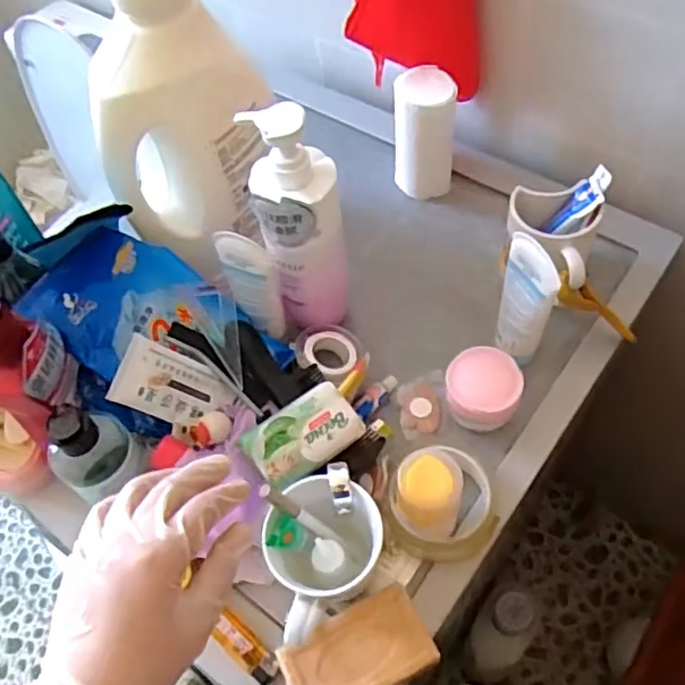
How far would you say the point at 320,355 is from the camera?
0.611 meters

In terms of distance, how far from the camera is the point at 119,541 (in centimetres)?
31.6

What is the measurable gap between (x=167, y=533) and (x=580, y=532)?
3.812 feet

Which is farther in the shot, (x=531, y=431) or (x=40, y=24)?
(x=40, y=24)

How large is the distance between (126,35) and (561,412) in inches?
18.64

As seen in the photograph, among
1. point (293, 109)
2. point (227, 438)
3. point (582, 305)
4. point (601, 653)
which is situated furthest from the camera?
point (601, 653)

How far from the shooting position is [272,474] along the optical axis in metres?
0.490

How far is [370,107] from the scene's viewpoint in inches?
33.24

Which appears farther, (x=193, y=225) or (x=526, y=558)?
(x=526, y=558)

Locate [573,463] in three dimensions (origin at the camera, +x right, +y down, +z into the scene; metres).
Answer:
(0.442, 0.231, 1.240)

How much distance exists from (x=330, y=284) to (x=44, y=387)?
0.252m

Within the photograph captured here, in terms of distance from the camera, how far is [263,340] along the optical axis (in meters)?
0.581

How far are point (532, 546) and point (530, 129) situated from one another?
2.708ft

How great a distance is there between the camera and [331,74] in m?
0.884

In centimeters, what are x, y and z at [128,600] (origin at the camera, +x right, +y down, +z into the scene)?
(-9.8, 11.9, 29.8)

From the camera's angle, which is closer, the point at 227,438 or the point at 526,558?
the point at 227,438

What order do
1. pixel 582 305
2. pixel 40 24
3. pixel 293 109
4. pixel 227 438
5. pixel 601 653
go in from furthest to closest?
1. pixel 601 653
2. pixel 40 24
3. pixel 582 305
4. pixel 227 438
5. pixel 293 109

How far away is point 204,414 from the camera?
52.5 cm

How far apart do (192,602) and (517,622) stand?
767mm

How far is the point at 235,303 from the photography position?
58.9cm

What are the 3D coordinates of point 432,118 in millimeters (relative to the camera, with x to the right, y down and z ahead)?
(90, -223, 645)

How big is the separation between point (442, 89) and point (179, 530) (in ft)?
1.653

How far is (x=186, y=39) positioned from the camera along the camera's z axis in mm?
518
